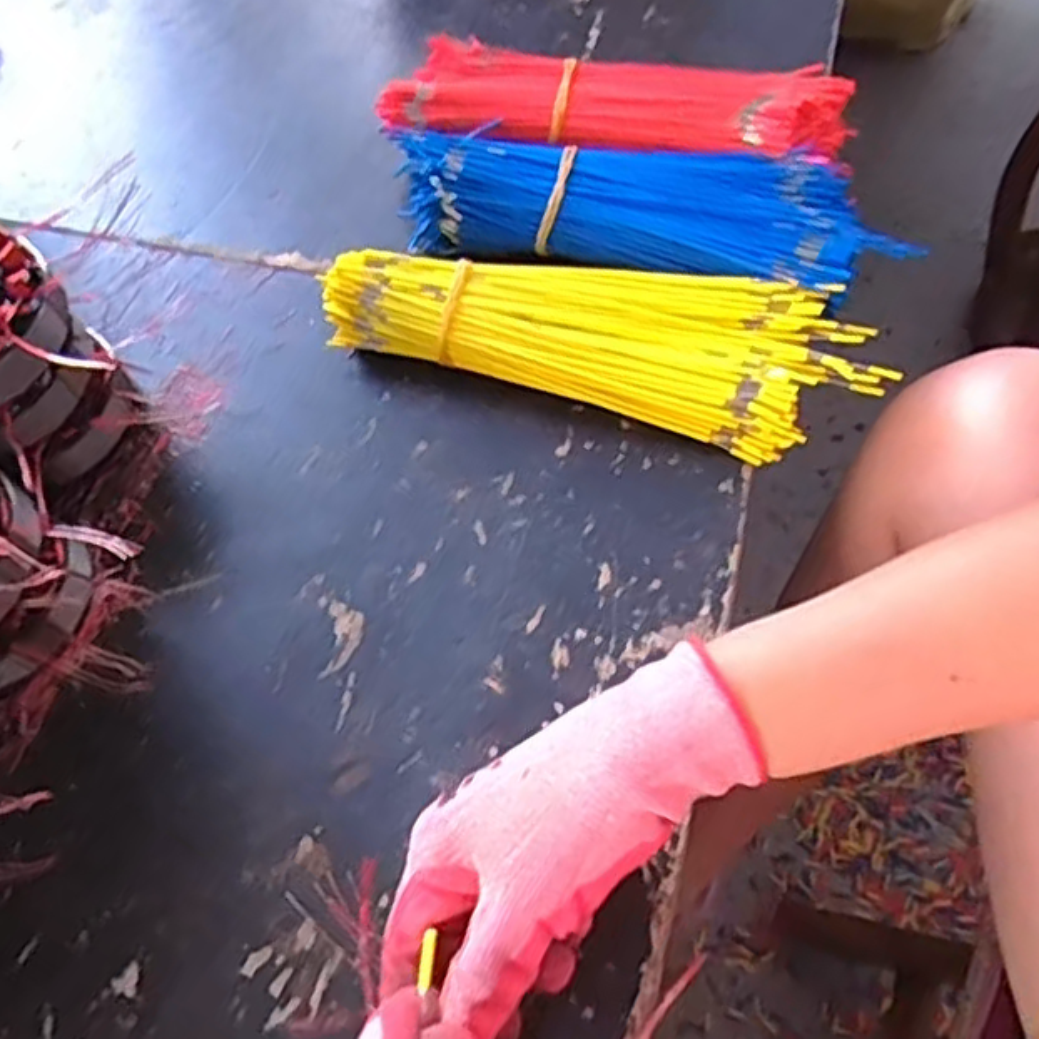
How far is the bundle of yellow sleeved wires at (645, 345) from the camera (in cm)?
48.9
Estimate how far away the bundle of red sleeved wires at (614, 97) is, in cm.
56.7
